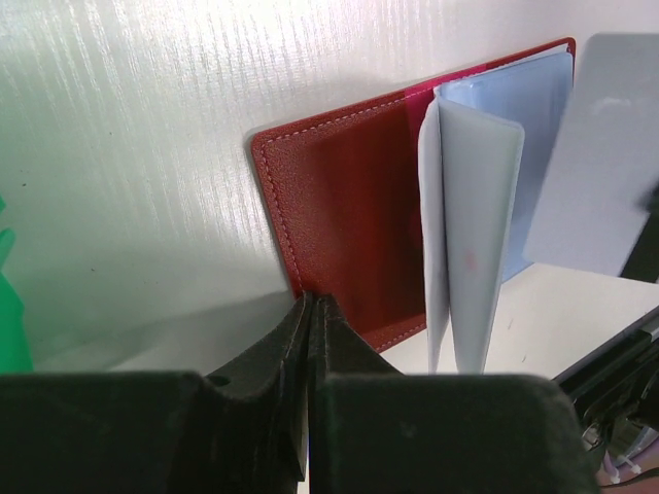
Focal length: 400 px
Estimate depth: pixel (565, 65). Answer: Around 7.0 inches.
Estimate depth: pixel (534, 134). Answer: Around 7.0 inches.
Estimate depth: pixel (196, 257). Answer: Around 5.0 inches.
